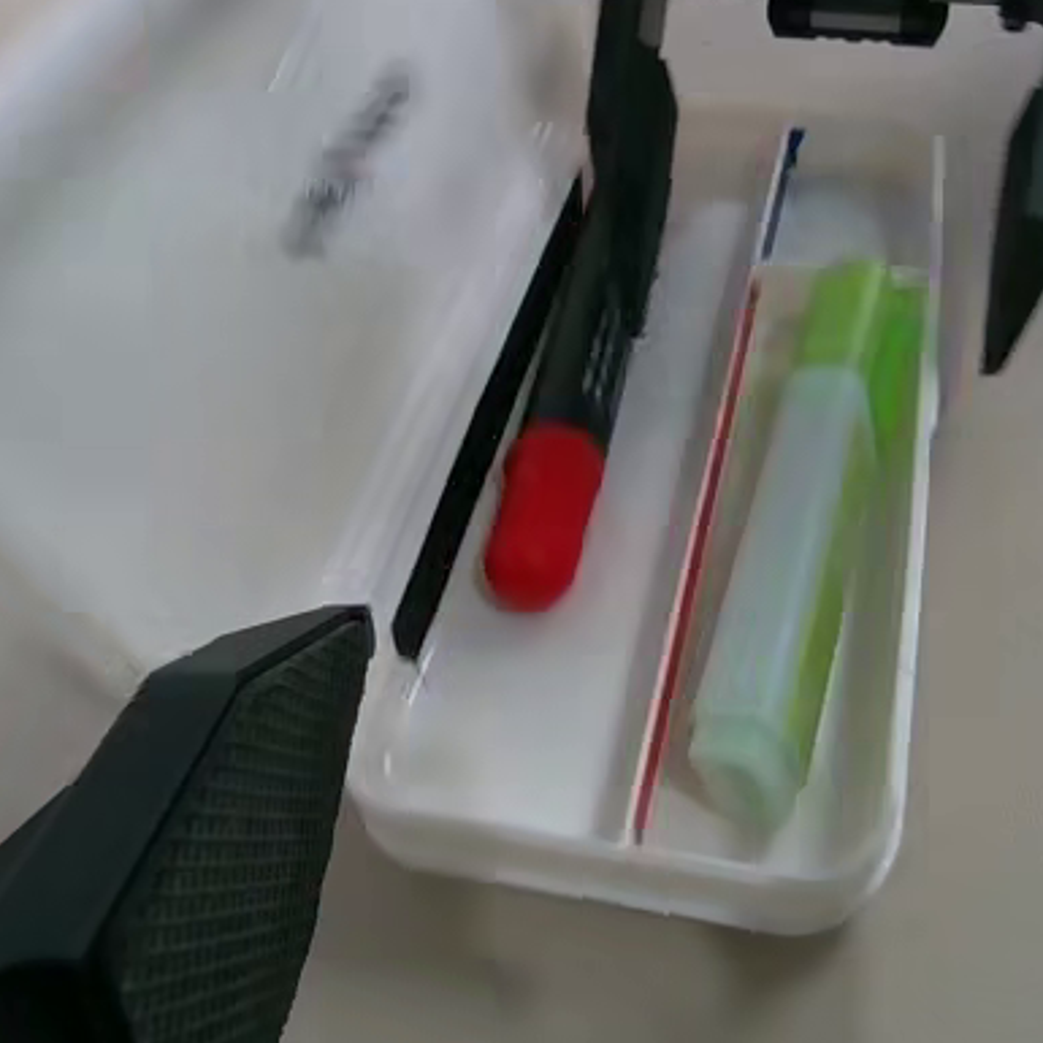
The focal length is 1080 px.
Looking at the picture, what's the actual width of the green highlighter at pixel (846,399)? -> 0.8 inches
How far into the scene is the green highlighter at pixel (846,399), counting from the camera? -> 7.5 inches
